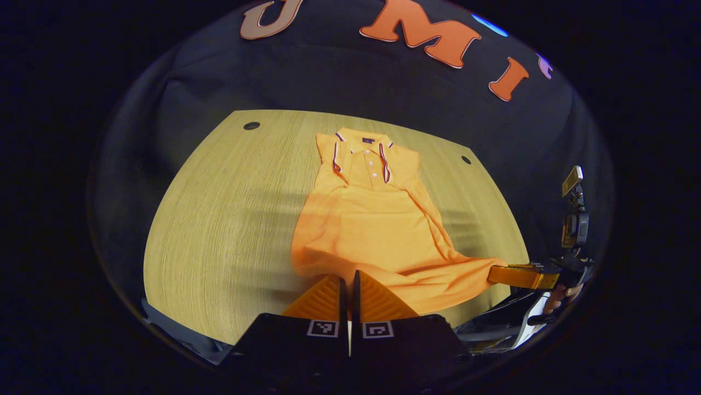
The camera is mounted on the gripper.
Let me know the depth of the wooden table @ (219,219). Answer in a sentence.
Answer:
I'd say 26.8 cm.
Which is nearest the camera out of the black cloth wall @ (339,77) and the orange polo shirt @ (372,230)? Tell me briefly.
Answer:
The orange polo shirt, it seems.
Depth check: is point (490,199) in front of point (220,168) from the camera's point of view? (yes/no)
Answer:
no
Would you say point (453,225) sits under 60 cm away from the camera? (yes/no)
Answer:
yes
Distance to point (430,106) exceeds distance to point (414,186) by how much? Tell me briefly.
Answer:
12.1 cm, approximately.
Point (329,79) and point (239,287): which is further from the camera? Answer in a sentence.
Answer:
I think point (329,79).
